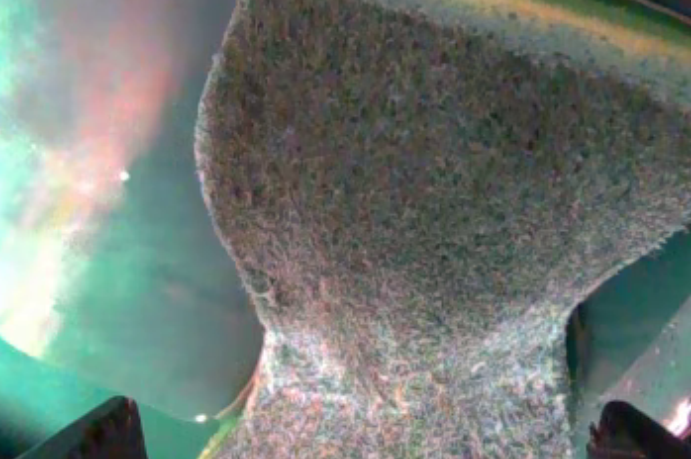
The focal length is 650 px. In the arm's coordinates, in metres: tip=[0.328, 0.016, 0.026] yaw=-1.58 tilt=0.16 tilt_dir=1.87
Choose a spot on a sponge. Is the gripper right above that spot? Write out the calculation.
Sponge: pixel (470, 133)
Going straight down, the gripper lands at: (367, 399)
Offset right in the picture: about 0.013 m
Offset up in the picture: about 0.048 m
Picture right, in the arm's axes = (cos(yaw), sin(yaw)) = (cos(-1.58), sin(-1.58)) = (-0.009, -1.000)
Picture up, in the arm's axes = (-sin(yaw), cos(yaw)) = (1.000, -0.009)
Move = offset right * picture right + offset up * picture up = 0.013 * (-0.009, -1.000) + 0.048 * (1.000, -0.009) = (0.048, -0.013) m
Target = tip + move = (0.328, 0.016) + (0.048, -0.013) = (0.376, 0.003) m
Length of the move = sqrt(0.048^2 + (-0.013)^2) = 0.050 m
Lined up (within 0.02 m)? 0.050 >= 0.02, so no
